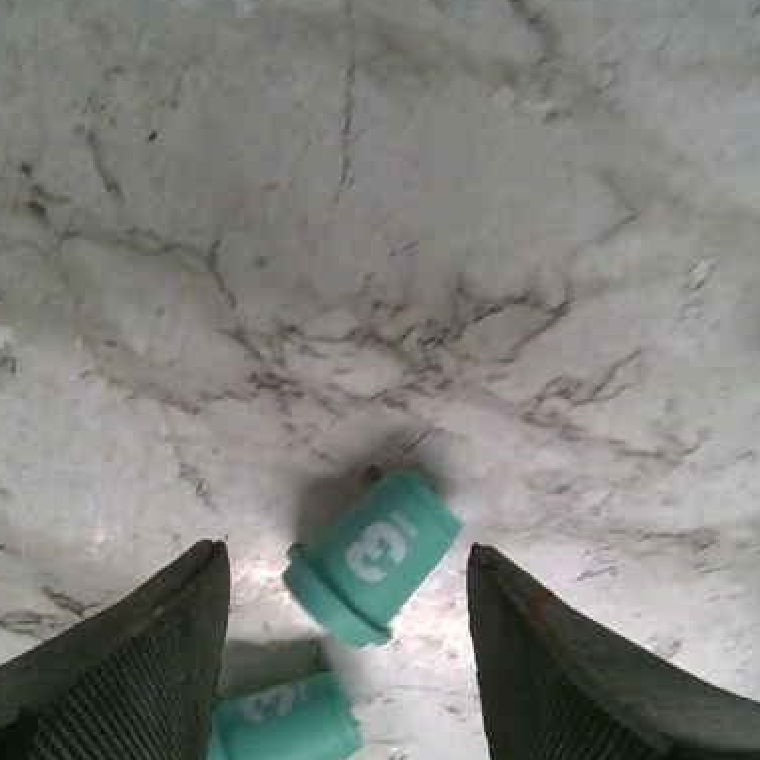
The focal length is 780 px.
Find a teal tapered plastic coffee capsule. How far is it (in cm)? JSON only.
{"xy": [352, 576], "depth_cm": 20.2}
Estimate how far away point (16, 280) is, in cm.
20.7
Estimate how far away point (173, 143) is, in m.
0.198
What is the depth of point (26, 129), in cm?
19.7
